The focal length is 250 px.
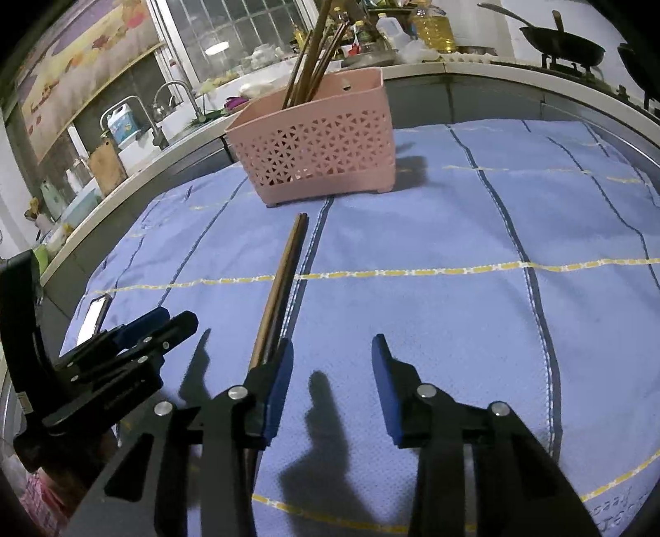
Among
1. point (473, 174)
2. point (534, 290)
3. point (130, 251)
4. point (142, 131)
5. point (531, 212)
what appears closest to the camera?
point (534, 290)

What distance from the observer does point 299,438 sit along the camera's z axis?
0.119 meters

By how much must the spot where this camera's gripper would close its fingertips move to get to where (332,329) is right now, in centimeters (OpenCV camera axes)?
(-0.1, -0.7, 2.8)

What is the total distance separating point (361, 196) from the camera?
0.240m

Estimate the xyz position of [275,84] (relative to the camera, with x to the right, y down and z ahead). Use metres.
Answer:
(-0.218, -0.757, 0.736)

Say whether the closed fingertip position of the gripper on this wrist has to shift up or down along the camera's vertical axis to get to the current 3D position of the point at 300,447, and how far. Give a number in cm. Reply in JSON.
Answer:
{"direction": "down", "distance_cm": 5.3}

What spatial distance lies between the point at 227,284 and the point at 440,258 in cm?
17.7

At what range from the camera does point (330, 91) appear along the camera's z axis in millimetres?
233

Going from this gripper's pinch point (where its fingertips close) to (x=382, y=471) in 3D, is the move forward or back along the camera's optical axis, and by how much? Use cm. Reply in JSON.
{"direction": "back", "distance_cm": 3.2}

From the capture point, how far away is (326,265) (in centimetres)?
19.3

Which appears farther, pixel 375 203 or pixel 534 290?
pixel 375 203

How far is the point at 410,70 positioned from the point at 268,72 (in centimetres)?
66.2

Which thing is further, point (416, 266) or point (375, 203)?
point (375, 203)

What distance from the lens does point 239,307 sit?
191mm

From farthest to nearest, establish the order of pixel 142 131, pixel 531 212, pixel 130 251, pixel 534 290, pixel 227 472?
pixel 142 131, pixel 130 251, pixel 531 212, pixel 534 290, pixel 227 472

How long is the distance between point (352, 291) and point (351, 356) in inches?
1.86

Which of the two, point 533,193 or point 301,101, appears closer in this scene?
point 533,193

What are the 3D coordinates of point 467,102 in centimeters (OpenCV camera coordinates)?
(43.5, -57.9, 57.4)

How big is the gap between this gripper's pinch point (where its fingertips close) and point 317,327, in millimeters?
34

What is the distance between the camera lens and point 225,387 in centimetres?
14.9

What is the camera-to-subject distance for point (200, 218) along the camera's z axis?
326mm

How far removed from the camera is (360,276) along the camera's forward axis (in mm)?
177

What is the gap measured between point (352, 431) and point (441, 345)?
0.218 ft

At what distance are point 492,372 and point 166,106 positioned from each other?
1416mm

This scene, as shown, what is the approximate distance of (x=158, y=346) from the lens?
13.1 cm

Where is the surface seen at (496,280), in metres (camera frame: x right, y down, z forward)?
(0.106, -0.001, 0.140)

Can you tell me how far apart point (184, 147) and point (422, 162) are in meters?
0.631
